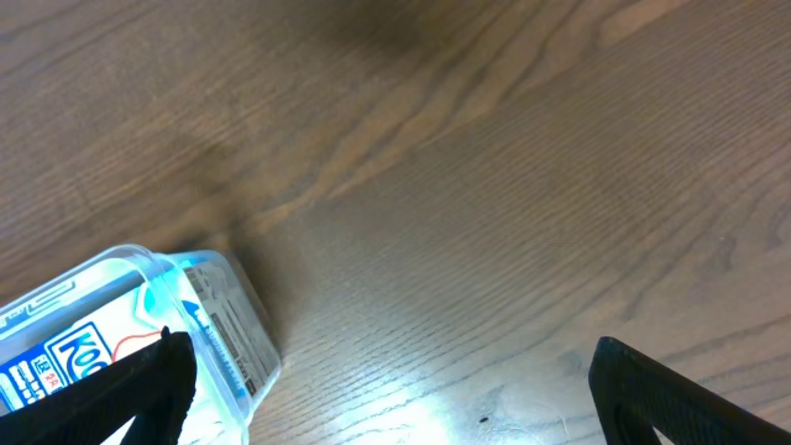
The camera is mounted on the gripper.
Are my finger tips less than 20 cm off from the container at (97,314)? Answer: No.
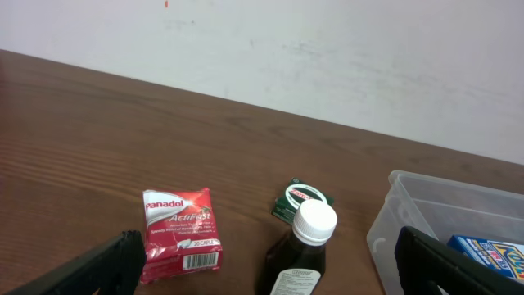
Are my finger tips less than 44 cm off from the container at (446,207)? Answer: Yes.
